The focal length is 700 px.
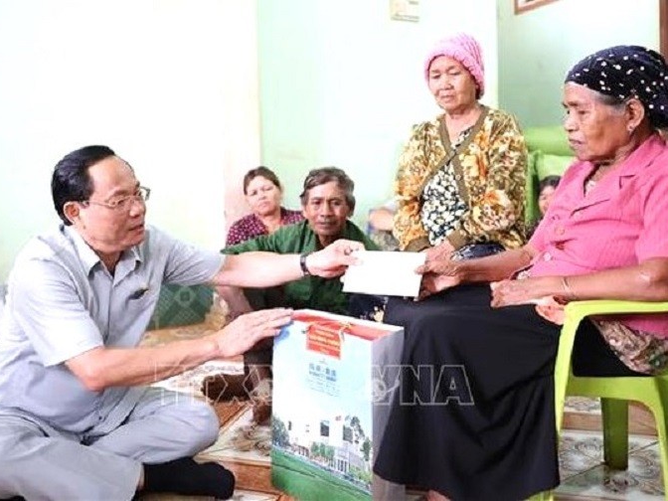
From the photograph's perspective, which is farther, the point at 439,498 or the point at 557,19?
the point at 557,19

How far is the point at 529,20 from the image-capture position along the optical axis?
18.3 ft

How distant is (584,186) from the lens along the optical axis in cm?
163

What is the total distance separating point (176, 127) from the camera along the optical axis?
12.6ft

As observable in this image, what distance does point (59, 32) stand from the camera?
142 inches

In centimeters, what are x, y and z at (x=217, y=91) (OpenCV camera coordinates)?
(-61, -83, 369)

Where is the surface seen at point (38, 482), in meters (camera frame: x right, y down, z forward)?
(-0.66, 0.52, 1.60)

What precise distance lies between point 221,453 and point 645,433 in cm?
128

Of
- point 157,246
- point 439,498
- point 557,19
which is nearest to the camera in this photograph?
point 439,498

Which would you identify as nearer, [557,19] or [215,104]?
[215,104]

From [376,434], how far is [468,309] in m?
0.34

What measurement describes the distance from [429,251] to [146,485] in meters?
0.97

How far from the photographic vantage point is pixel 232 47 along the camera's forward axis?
3.65 m

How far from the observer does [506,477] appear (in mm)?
1417

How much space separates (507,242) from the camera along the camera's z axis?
2.03m

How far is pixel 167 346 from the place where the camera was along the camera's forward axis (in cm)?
161

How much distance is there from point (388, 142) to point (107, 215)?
255cm

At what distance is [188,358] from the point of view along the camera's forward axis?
1600 millimetres

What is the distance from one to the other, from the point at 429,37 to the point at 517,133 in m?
2.01

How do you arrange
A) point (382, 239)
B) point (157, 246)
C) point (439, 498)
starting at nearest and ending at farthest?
point (439, 498) → point (157, 246) → point (382, 239)

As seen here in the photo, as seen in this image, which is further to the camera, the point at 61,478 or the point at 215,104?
the point at 215,104

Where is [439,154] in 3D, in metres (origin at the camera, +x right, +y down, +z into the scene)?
(0.32, -0.29, 2.14)

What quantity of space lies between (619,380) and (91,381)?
3.74 feet
